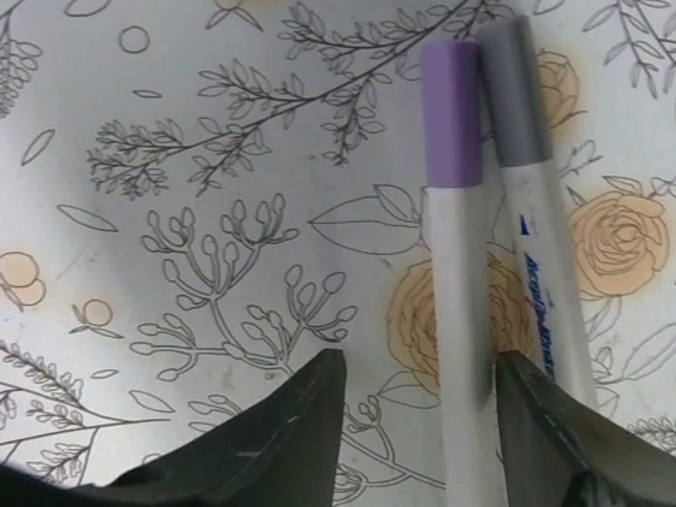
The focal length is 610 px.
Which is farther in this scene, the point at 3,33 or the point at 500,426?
the point at 3,33

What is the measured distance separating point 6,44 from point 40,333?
66 mm

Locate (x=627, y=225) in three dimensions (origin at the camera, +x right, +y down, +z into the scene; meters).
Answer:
(0.069, -0.007, 0.139)

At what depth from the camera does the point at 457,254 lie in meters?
0.135

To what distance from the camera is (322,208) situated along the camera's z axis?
0.477 feet

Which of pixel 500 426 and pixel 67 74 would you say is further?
pixel 67 74

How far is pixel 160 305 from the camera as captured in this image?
0.505ft

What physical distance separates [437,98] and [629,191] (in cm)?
5.1

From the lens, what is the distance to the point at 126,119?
14.6 cm

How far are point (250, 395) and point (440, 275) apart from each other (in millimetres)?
58

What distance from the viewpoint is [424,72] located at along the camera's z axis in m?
0.131

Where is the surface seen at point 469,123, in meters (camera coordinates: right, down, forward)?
(0.029, -0.028, 0.131)

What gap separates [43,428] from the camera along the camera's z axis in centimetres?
16.3

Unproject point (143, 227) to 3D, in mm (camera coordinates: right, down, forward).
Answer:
(-44, -6, 150)

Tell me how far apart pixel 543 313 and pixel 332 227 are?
0.054 meters

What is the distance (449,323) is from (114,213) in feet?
0.268

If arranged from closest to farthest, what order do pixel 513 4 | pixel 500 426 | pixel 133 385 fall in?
pixel 500 426 → pixel 513 4 → pixel 133 385

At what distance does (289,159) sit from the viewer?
144 mm

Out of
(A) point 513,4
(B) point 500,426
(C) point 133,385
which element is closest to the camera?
(B) point 500,426

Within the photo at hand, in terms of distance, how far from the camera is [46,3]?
142 mm

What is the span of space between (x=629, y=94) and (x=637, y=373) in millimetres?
69

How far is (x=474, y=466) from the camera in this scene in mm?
145

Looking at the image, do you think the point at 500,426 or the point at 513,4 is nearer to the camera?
the point at 500,426
